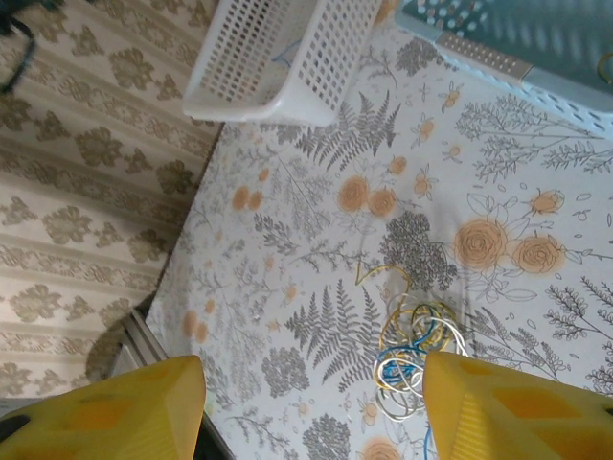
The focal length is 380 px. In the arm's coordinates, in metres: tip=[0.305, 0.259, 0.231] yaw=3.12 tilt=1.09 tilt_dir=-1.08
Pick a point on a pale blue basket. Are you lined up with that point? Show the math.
Pale blue basket: at (537, 48)
Going straight down, the gripper lands at: (545, 389)
Offset right in the picture ≈ 0.063 m (measured in the arm's xy plane; from this camera angle, the point appears left of the landing spot)
Offset up in the picture ≈ 0.250 m
Picture right, in the arm's axes = (cos(yaw), sin(yaw)) = (cos(3.12), sin(3.12)) = (-1.000, 0.022)
Picture up, in the arm's axes = (-sin(yaw), cos(yaw)) = (-0.022, -1.000)
Move = offset right × picture right + offset up × picture up = 0.063 × (-1.000, 0.022) + 0.250 × (-0.022, -1.000) = (-0.069, -0.249) m
Target = tip + move = (0.305, 0.259) + (-0.069, -0.249) = (0.236, 0.010) m
Distance to move = √((-0.069)² + (-0.249)²) = 0.258 m
Lined up (within 0.02 m)? 0.258 ≥ 0.02, so no
